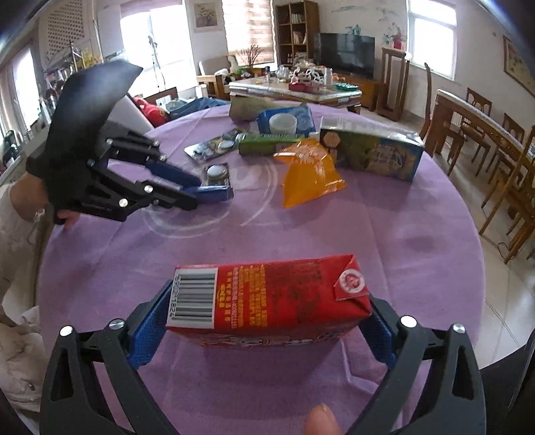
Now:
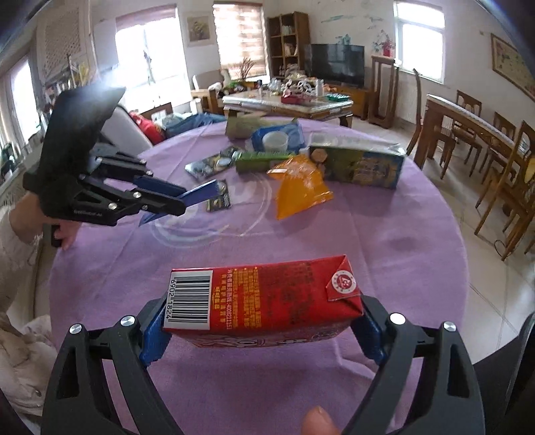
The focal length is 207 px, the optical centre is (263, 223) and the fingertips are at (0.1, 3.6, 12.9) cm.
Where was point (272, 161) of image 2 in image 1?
[278, 144]
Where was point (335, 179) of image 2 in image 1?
[348, 166]
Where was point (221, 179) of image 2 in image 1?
[222, 163]
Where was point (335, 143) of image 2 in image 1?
[349, 127]
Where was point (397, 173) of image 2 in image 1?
[415, 164]
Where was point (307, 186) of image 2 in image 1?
[318, 172]
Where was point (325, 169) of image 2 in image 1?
[337, 155]
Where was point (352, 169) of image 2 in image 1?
[367, 157]
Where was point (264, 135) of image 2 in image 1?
[271, 116]
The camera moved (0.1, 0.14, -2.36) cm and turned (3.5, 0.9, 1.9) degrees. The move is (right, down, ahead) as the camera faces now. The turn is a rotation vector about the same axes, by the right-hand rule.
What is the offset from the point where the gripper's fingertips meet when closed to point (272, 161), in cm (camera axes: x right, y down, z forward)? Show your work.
Match in image 1: (278, 144)
Lens distortion: small
Without the rotation = (278, 144) rotated by (-3.5, -0.9, -1.9) degrees = (272, 158)
Disparity in y = 158 − 161 = -3 px, too small to triangulate
Depth ≈ 27.5 cm
Right of the camera ≈ 1.2 cm
Down from the camera ≈ -8.5 cm
Offset = (right, down, depth) − fingertips = (1.2, -8.5, 27.5) − (0.1, 3.6, 12.9) = (1.1, -12.1, 14.6) cm
Would the fingertips close on that exact spot? no
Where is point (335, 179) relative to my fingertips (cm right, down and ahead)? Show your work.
Match in image 1: (348, 166)
Lens distortion: small
Without the rotation = (348, 166) rotated by (-3.5, -0.9, -1.9) degrees = (341, 177)
Disparity in x = 341 − 335 = 6 px, too small to triangulate
Depth ≈ 24.6 cm
Right of the camera ≈ 9.1 cm
Down from the camera ≈ -5.6 cm
Offset = (right, down, depth) − fingertips = (9.1, -5.6, 24.6) − (0.1, 3.6, 12.9) = (9.0, -9.2, 11.7) cm
Would the fingertips close on that exact spot? no
